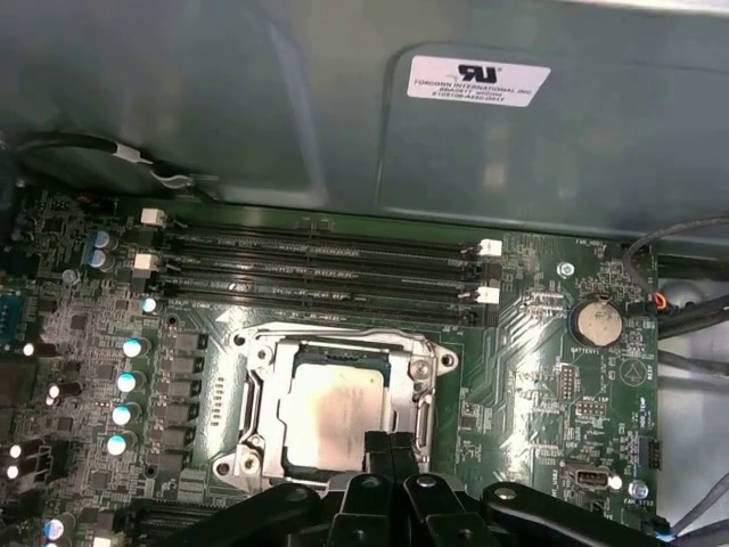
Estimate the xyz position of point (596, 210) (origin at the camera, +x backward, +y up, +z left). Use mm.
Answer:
(-182, 28, -95)

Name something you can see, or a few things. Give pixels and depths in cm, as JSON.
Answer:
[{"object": "white sticker", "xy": [478, 80], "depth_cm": 10.3}, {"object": "cpu cover", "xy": [427, 377], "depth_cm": 19.6}, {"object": "coin battery", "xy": [598, 323], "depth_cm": 20.0}]

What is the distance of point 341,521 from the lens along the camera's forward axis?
9.3 cm

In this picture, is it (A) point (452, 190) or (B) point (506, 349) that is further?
(B) point (506, 349)

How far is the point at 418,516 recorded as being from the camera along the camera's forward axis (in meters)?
0.097

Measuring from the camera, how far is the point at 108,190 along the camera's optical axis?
21.1 cm

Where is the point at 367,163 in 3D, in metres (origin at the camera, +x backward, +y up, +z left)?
(-0.158, 0.040, -0.002)

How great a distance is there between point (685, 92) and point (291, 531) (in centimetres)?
13.3

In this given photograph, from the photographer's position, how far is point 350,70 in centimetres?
10.4

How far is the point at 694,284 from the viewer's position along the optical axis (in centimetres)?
22.4

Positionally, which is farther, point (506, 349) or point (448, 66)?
point (506, 349)

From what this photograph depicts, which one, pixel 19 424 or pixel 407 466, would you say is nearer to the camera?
pixel 407 466

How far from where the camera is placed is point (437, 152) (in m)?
0.143

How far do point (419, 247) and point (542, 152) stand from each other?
0.265 ft

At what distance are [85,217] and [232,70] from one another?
0.466 feet

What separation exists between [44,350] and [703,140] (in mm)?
253

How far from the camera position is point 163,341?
20.3cm

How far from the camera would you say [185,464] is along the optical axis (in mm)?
194
